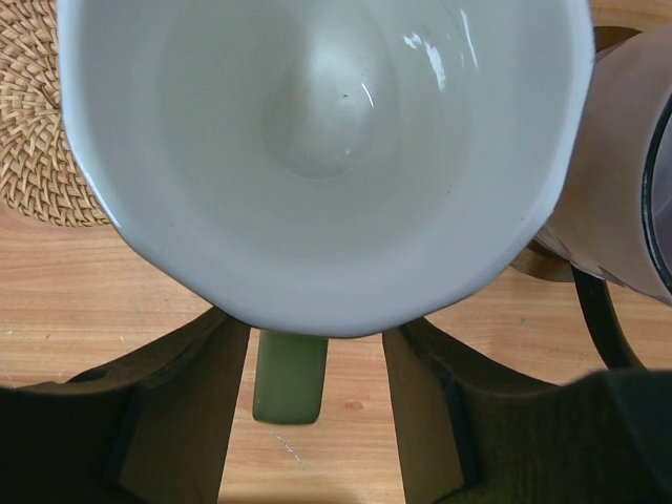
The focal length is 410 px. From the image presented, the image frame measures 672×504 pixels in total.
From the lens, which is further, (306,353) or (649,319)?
(649,319)

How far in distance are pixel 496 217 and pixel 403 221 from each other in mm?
21

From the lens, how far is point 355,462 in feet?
0.718

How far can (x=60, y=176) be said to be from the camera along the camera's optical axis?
174 mm

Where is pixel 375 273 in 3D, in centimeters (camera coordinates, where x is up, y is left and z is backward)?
(-0.5, -0.9, -8.7)

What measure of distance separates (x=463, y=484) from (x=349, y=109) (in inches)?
3.74

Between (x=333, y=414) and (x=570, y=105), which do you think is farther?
(x=333, y=414)

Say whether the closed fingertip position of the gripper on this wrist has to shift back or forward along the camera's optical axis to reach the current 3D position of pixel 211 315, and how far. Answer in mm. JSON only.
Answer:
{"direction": "back", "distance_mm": 32}

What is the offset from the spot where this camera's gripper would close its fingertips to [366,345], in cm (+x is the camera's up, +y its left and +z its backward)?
(-2.9, -2.3, -5.4)

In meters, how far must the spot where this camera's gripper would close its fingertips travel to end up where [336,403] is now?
0.086

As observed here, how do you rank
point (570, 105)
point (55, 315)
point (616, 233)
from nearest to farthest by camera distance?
point (570, 105) → point (616, 233) → point (55, 315)

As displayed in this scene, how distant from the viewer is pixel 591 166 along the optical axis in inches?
4.41

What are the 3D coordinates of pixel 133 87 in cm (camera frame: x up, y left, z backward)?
(3.3, 4.1, -8.3)

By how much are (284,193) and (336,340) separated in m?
0.112

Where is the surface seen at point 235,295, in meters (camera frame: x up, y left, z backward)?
(-0.009, 0.019, -0.081)

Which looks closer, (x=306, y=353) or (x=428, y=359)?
(x=428, y=359)

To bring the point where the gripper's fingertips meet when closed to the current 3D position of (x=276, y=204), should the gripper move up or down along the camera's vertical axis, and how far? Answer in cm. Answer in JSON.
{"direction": "up", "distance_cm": 3.1}

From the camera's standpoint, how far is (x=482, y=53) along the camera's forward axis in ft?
0.286

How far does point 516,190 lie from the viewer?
0.081m

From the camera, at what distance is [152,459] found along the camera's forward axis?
69mm

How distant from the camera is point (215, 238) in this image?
0.284 ft

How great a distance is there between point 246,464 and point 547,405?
21.2 cm

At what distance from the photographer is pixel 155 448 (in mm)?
70

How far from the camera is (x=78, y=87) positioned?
0.074 m

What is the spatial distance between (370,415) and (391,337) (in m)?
0.102

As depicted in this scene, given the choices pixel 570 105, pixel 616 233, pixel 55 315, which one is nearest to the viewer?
pixel 570 105

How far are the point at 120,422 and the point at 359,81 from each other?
0.324 ft
